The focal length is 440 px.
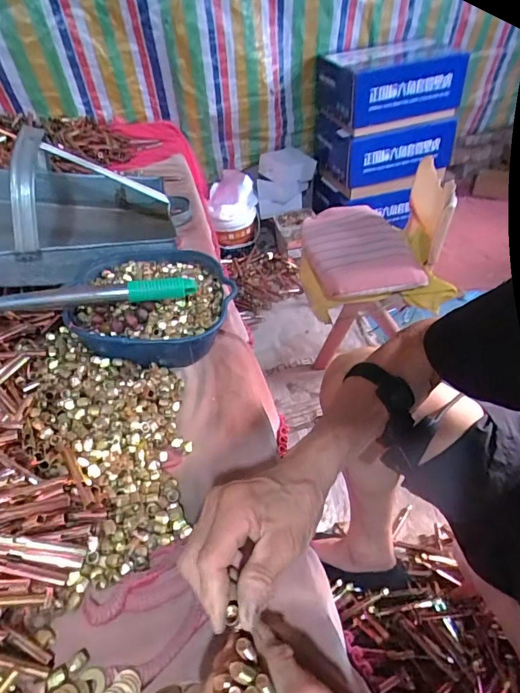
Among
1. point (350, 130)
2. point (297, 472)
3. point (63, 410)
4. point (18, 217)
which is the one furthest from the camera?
point (350, 130)

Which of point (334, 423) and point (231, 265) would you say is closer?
point (334, 423)

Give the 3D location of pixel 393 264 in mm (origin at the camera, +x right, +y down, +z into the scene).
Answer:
(327, -201, 1078)

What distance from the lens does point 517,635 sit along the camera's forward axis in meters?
0.54

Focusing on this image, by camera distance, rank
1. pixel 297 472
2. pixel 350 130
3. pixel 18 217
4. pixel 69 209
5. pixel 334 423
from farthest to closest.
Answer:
1. pixel 350 130
2. pixel 69 209
3. pixel 18 217
4. pixel 334 423
5. pixel 297 472

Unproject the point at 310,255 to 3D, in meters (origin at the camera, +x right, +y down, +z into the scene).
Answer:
(0.133, -0.238, 1.143)

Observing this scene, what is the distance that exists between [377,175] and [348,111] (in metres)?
0.24

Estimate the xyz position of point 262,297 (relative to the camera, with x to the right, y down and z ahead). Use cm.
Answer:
(0.9, -17.0, 152.6)

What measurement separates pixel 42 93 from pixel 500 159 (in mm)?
2018

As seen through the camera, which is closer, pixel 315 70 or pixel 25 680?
pixel 25 680

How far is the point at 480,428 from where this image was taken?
0.51 metres

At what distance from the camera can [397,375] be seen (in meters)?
0.44

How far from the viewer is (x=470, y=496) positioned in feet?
1.79

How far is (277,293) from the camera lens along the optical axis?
153.2cm

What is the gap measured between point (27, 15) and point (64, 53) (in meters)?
0.13

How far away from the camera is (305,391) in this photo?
3.942ft

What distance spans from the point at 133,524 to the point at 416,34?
191.5cm

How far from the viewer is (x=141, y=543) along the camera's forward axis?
1.434 ft

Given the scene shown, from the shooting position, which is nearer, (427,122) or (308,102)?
(427,122)

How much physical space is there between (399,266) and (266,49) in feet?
3.51

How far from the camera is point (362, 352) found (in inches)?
21.80

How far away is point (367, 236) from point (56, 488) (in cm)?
98.0

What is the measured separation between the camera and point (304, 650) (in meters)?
0.37
